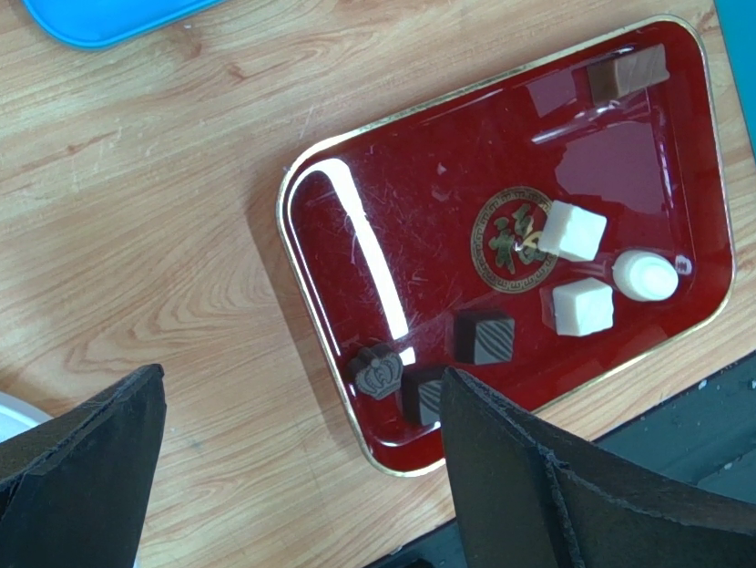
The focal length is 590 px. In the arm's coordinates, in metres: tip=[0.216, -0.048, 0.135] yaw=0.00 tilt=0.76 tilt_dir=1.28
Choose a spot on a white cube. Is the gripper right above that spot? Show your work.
White cube: pixel (581, 298)
Spot straight below the gripper: (228, 308)
Gap right in the picture ≈ 0.182 m
Gap up in the picture ≈ 0.002 m
Picture right, in the arm's axes = (cos(yaw), sin(yaw)) = (cos(0.00), sin(0.00)) = (1.000, 0.000)
Picture up, in the arm's axes = (-sin(yaw), cos(yaw)) = (0.000, 1.000)
Move = gap right × picture right + gap up × picture up = 0.182 × (1.000, 0.000) + 0.002 × (0.000, 1.000) = (0.182, 0.002) m
Target = tip + move = (0.216, -0.048) + (0.182, 0.002) = (0.398, -0.046) m
Length of the move = √(0.182² + 0.002²) = 0.182 m
Lined up (within 0.02 m)? 0.182 ≥ 0.02, so no
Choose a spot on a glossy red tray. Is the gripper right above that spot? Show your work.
Glossy red tray: pixel (394, 191)
Spot straight below the gripper: (228, 308)
Gap right in the picture ≈ 0.079 m
Gap up in the picture ≈ 0.054 m
Picture right, in the arm's axes = (cos(yaw), sin(yaw)) = (cos(0.00), sin(0.00)) = (1.000, 0.000)
Picture up, in the arm's axes = (-sin(yaw), cos(yaw)) = (0.000, 1.000)
Move = gap right × picture right + gap up × picture up = 0.079 × (1.000, 0.000) + 0.054 × (0.000, 1.000) = (0.079, 0.054) m
Target = tip + move = (0.216, -0.048) + (0.079, 0.054) = (0.295, 0.006) m
Length of the move = √(0.079² + 0.054²) = 0.096 m
Lined up (within 0.02 m)? 0.096 ≥ 0.02, so no
